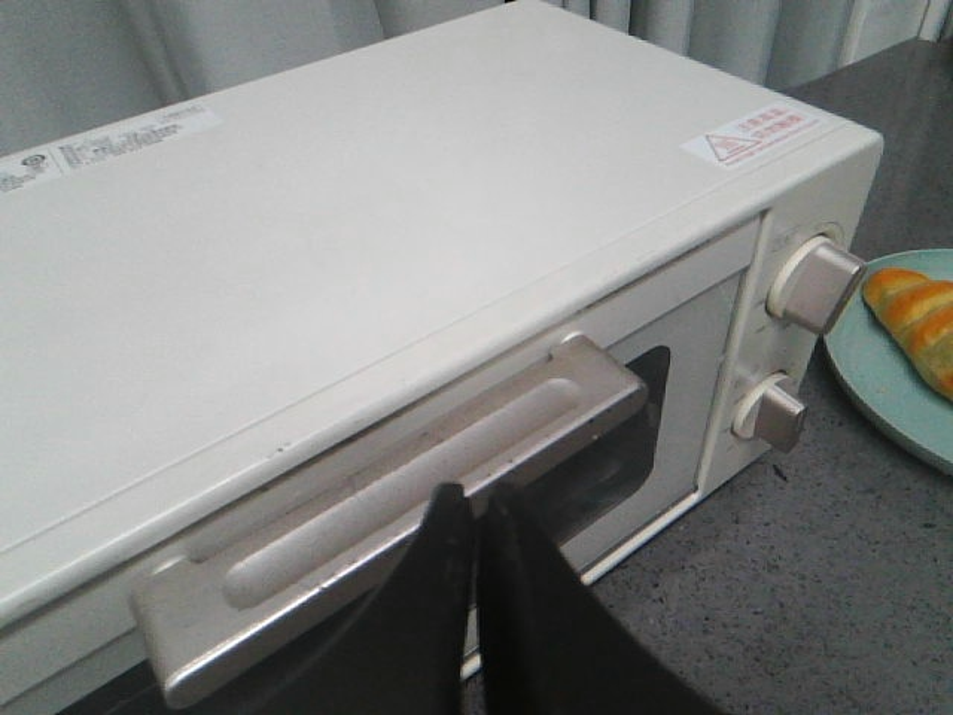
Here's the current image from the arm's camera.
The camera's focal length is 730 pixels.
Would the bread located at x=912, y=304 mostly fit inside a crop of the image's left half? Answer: No.
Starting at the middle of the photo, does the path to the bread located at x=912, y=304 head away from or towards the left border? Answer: Away from.
